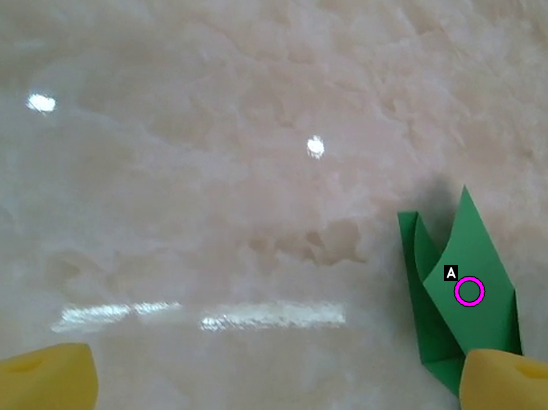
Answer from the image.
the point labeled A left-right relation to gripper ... right
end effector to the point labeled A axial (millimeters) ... 165
